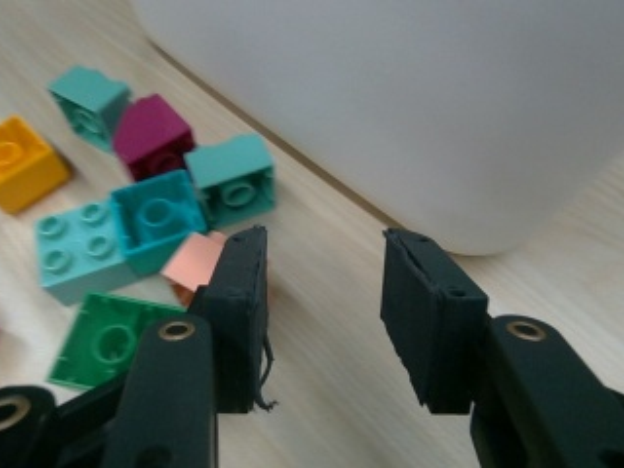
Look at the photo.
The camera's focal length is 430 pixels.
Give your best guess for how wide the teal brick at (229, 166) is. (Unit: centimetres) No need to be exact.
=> 3 centimetres.
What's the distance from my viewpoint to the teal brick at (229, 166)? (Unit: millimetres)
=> 166 millimetres.
